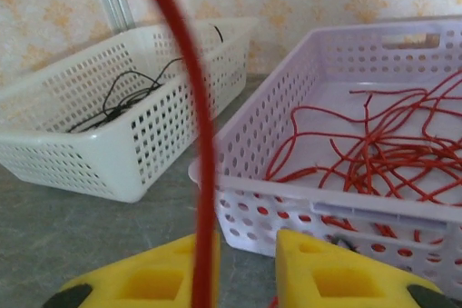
Prompt: What's the straight-line gap from fingertip to the white basket at column 112, row 162? (in inches) Leave out the unit.
Response: 9.8

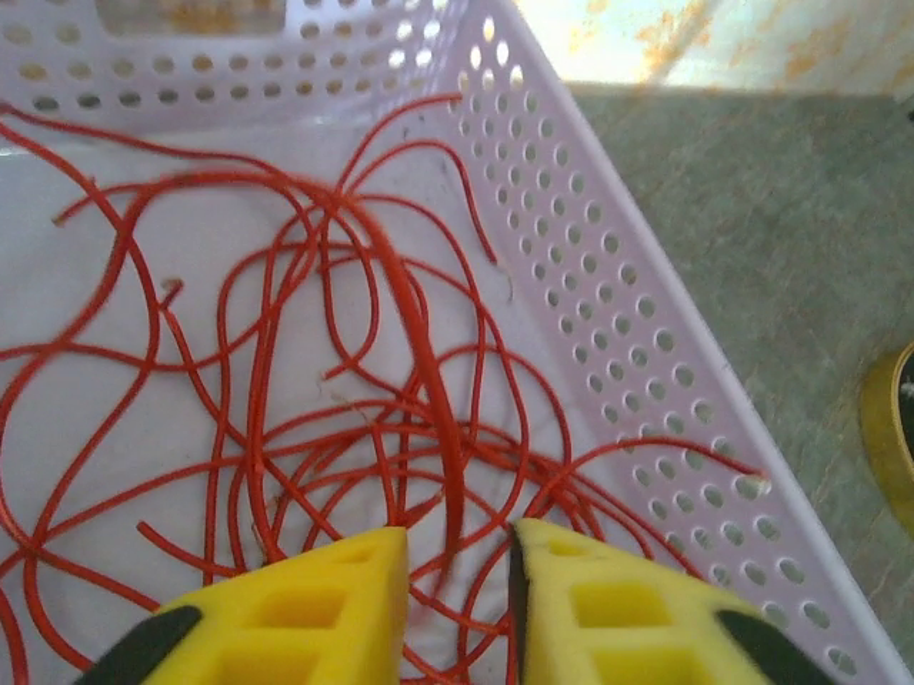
Prompt: What's the straight-line gap from fingertip to the white basket at column 620, row 338? (in inches) Leave out the unit.
Response: 6.1

